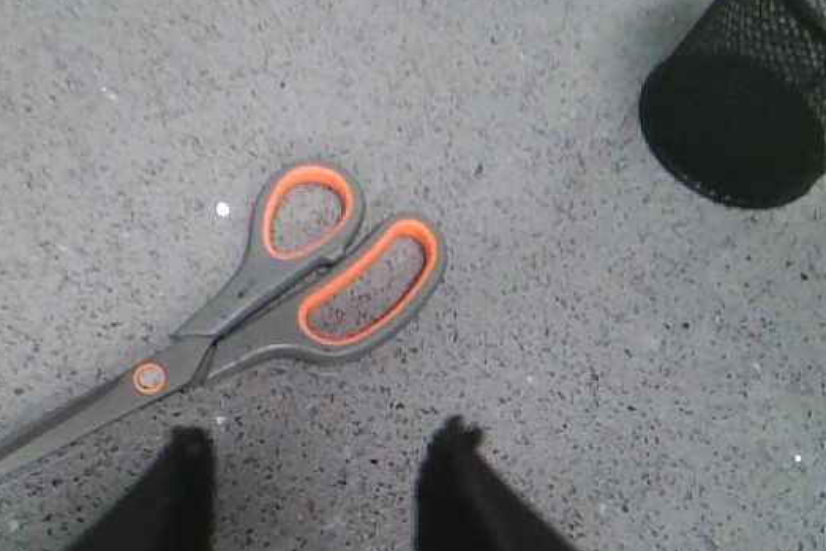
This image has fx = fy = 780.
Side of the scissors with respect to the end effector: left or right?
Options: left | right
left
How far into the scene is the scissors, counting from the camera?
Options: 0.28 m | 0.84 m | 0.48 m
0.28 m
